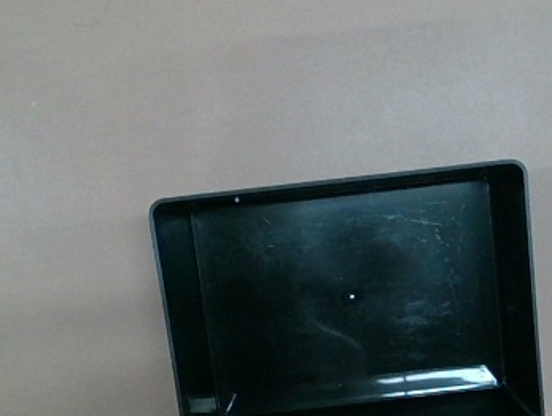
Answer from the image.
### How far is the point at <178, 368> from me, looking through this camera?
56 centimetres

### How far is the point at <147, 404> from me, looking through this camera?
65 centimetres

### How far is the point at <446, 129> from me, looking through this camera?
60 centimetres

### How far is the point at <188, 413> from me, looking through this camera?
56 centimetres

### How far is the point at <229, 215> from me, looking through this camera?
62 centimetres

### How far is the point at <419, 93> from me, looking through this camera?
61 centimetres

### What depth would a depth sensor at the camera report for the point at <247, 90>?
63 centimetres

